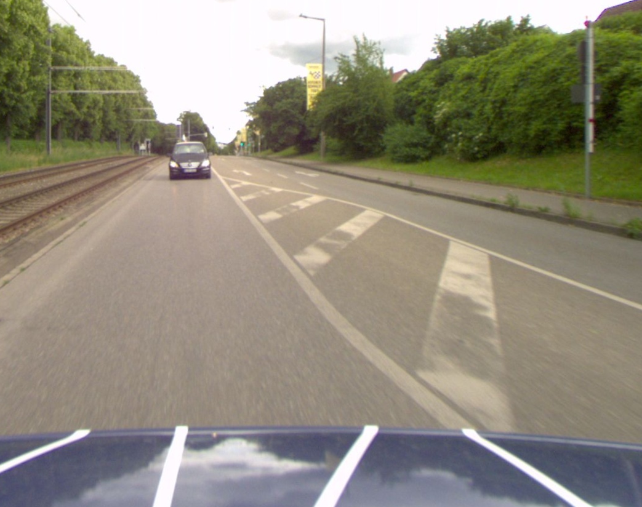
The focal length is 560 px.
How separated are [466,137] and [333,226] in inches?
581

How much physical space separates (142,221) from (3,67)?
82.1 feet

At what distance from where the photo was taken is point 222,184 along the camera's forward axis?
67.8 feet

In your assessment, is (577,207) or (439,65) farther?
(439,65)

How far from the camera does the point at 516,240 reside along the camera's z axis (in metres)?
10.8

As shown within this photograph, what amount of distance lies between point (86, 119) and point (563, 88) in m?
52.4

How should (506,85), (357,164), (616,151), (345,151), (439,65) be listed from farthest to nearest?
(345,151) > (357,164) > (439,65) > (506,85) > (616,151)

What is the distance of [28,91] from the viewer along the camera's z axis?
35548 mm

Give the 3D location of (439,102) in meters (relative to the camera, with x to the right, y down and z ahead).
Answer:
(5.32, -7.13, 27.54)

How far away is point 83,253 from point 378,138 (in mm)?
29472

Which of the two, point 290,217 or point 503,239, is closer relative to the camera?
point 503,239

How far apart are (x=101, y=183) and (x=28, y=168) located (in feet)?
32.0

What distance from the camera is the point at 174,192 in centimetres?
1801

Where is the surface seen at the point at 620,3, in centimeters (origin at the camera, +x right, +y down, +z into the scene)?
(2279, -1978, 4805)

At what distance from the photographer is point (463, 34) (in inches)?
1153

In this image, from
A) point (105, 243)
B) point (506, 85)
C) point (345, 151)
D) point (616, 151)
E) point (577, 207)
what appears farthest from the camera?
point (345, 151)

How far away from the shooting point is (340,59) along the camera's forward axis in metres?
35.0

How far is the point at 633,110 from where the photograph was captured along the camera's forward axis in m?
17.6

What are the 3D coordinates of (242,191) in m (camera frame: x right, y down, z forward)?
(-2.58, -1.94, 18.01)

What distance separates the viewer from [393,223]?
12.1 meters

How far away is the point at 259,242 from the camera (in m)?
9.50

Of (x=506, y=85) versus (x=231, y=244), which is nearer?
(x=231, y=244)

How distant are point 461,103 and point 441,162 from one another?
317 cm
